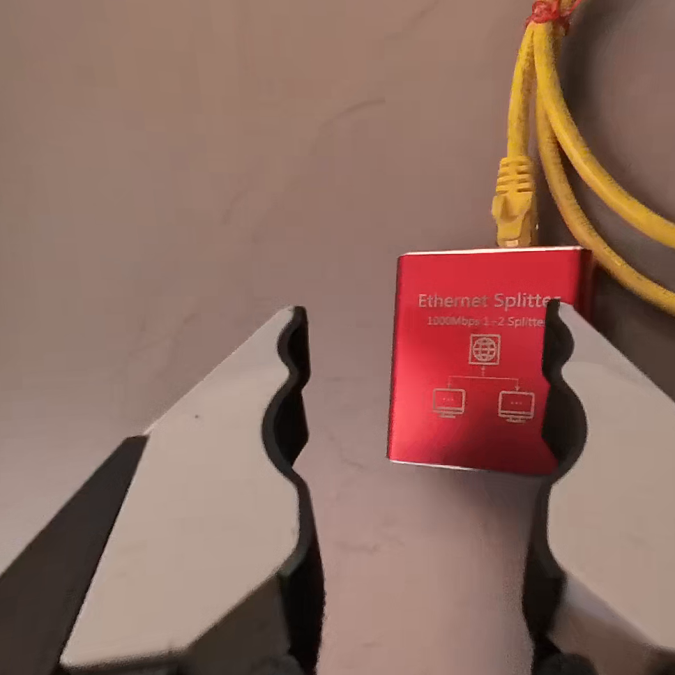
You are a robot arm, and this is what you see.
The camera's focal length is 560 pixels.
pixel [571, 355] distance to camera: 10.6 cm
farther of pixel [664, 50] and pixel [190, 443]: Pixel [664, 50]
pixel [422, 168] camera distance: 19.7 cm
